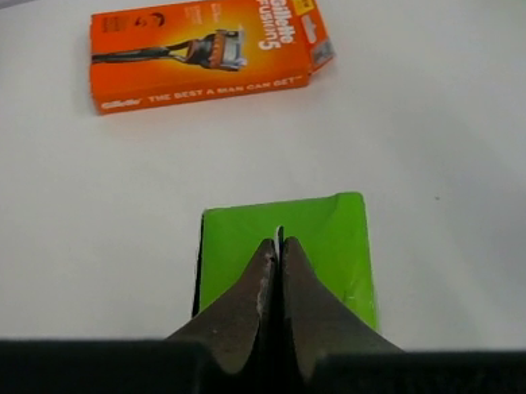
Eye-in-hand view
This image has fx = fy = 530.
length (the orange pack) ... 19.6 cm
